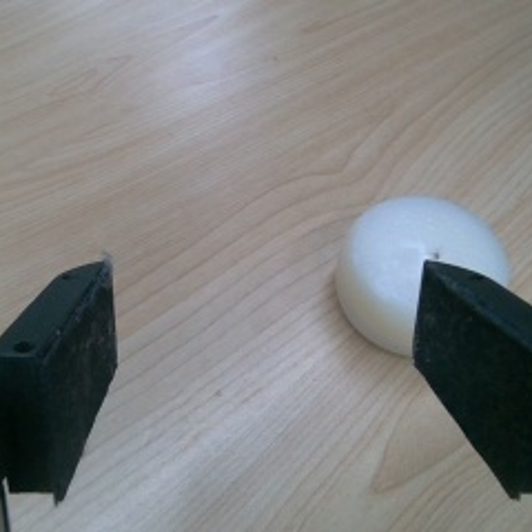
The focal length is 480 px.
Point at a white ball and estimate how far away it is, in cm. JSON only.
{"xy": [415, 229], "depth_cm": 19.3}
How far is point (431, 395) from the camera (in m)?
0.20
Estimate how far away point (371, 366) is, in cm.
20.3
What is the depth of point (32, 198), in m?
0.26
